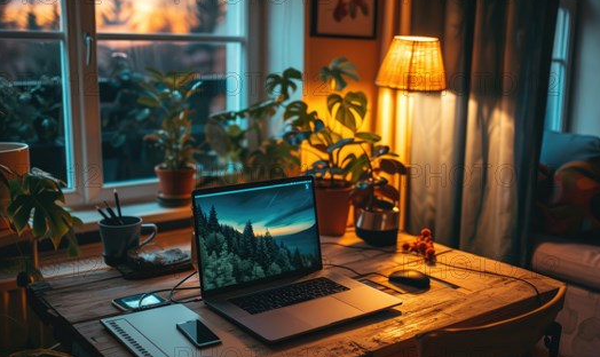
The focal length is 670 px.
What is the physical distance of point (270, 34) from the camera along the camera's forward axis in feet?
9.12

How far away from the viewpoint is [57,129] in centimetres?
239

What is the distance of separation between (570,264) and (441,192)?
0.55 meters

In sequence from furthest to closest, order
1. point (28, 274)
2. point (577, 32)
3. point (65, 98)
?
point (577, 32) → point (65, 98) → point (28, 274)

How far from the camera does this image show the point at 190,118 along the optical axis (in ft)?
8.83

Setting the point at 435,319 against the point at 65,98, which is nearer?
the point at 435,319

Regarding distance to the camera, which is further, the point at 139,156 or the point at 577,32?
the point at 577,32

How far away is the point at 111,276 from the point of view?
181cm

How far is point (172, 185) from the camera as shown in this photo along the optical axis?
99.4 inches

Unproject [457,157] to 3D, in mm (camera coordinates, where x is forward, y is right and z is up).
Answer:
(2619, 616, 83)

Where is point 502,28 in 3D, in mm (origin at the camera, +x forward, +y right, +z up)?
(2459, 741, 552)

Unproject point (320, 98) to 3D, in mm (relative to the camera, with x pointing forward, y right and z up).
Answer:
(2700, 81, 322)

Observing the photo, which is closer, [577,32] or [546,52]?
[546,52]

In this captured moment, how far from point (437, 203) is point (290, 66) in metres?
0.81

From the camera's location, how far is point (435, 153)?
2.69 metres

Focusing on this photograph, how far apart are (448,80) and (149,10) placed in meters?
1.18

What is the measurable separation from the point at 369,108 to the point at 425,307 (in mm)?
1363

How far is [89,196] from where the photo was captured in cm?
246

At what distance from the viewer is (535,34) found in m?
2.40

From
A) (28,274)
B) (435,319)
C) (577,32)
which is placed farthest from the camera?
(577,32)

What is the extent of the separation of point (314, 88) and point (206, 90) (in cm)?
44

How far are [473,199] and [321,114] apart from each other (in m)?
0.70

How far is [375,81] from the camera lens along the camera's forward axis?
2.73 m
